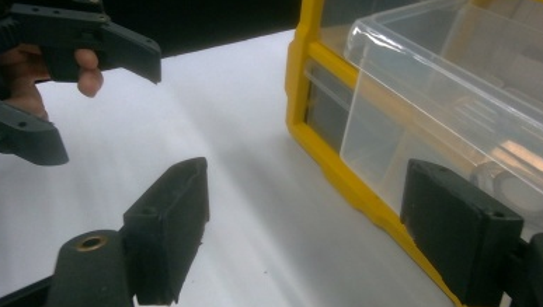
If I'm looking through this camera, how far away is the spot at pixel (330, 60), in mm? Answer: approx. 261 mm
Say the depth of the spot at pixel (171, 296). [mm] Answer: approx. 69 mm
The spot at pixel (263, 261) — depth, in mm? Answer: approx. 253 mm
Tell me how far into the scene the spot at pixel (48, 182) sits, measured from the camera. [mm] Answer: approx. 299 mm
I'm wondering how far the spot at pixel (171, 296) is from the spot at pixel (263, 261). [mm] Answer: approx. 193 mm
